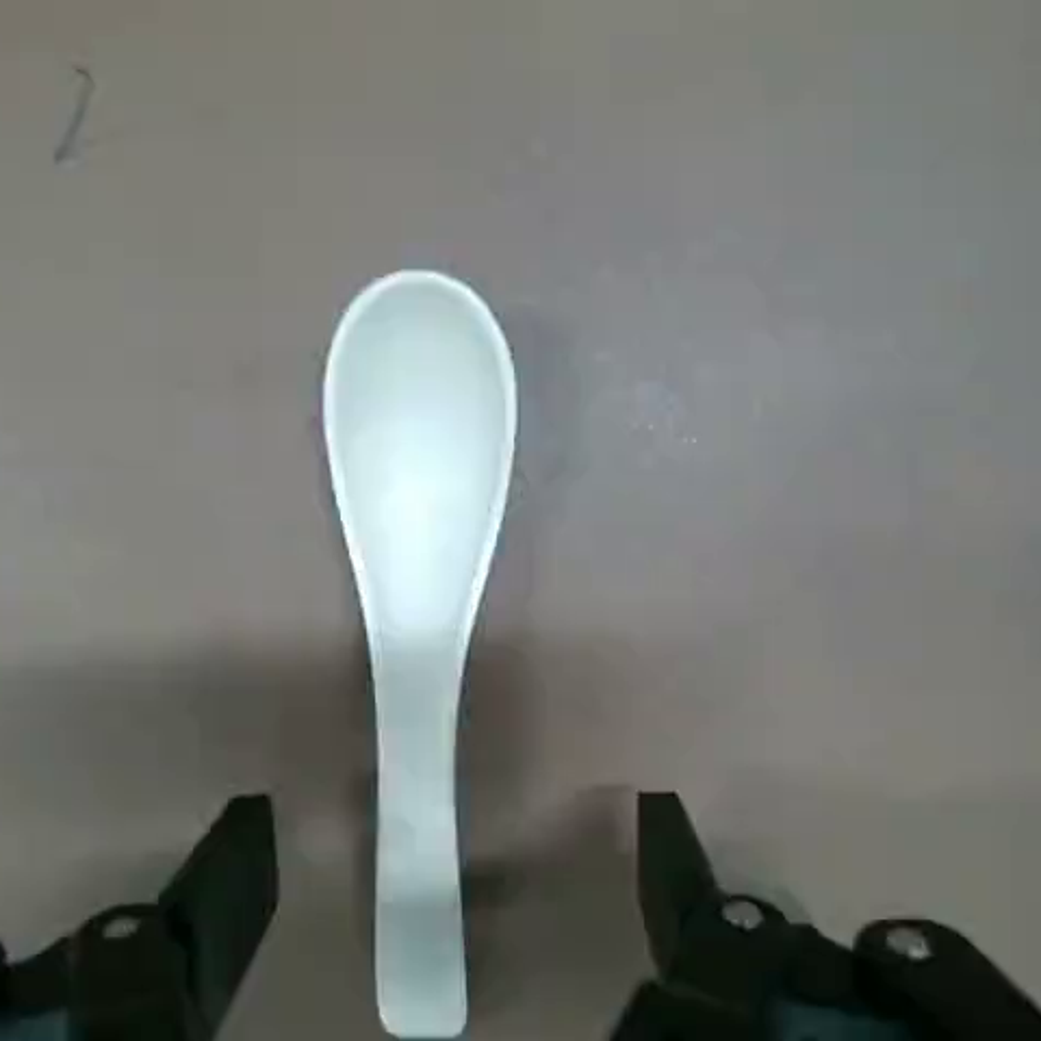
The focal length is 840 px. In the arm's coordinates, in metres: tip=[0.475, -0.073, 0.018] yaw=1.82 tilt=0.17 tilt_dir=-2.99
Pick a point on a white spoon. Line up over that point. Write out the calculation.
White spoon: at (421, 374)
Where the gripper would land: (462, 813)
Gap right in the picture ≈ -0.006 m
Gap up in the picture ≈ 0.082 m
Picture right, in the arm's axes = (cos(yaw), sin(yaw)) = (cos(1.82), sin(1.82)) = (-0.247, 0.969)
Picture up, in the arm's axes = (-sin(yaw), cos(yaw)) = (-0.969, -0.247)
Move = gap right × picture right + gap up × picture up = -0.006 × (-0.247, 0.969) + 0.082 × (-0.969, -0.247) = (-0.078, -0.026) m
New position = tip + move = (0.475, -0.073) + (-0.078, -0.026) = (0.397, -0.099) m
Distance to move = √((-0.078)² + (-0.026)²) = 0.082 m
Lined up already (within 0.02 m)? 0.082 ≥ 0.02, so no
